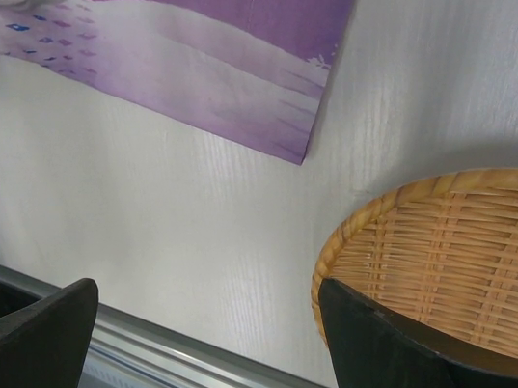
To reach the basket at pixel (434, 250), the hand has to go right.
